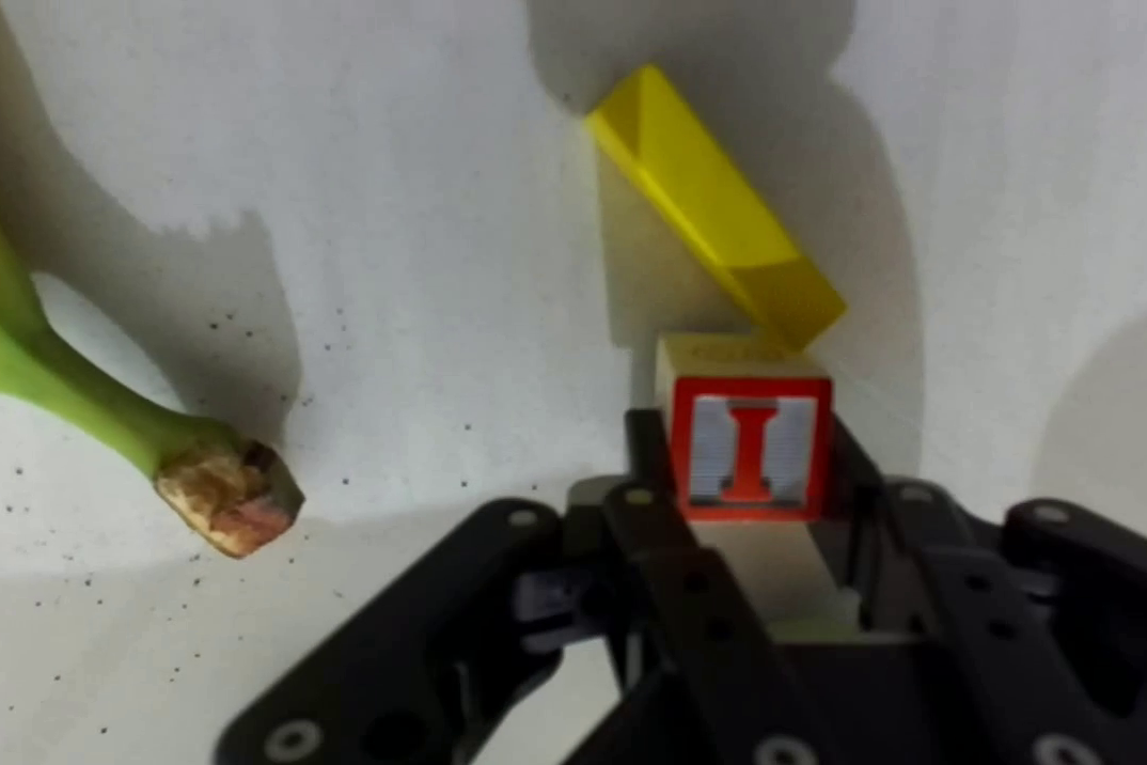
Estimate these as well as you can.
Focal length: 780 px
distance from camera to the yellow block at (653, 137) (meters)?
0.141 meters
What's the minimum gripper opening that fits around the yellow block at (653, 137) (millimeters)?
16 millimeters
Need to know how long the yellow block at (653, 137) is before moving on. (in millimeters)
62 millimeters
